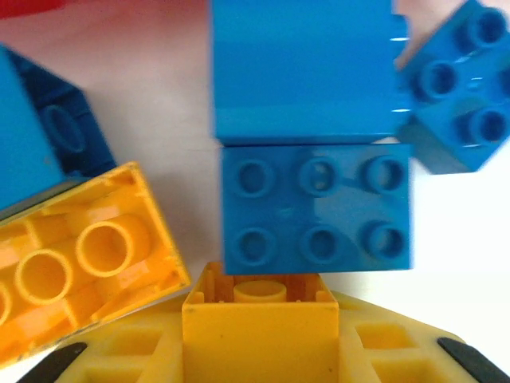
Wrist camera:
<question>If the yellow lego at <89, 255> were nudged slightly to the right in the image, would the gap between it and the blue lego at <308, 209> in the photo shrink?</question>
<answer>yes</answer>
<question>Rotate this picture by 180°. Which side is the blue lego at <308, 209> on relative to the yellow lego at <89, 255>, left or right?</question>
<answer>left</answer>
